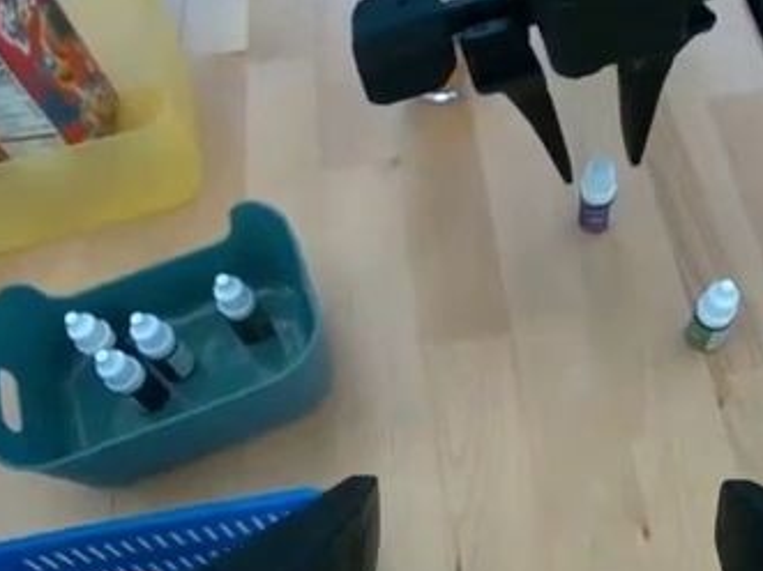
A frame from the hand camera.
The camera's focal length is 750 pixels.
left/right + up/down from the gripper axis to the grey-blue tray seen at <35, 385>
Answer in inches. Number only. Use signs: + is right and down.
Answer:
[-9.0, 2.8]
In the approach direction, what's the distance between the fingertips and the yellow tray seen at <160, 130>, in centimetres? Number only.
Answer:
31.3
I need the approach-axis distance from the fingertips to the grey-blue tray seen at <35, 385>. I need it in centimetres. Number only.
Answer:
24.5
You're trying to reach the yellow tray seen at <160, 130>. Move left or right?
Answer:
left
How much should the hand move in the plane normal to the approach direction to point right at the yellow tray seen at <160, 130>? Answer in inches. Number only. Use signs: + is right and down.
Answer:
[-7.0, -1.8]
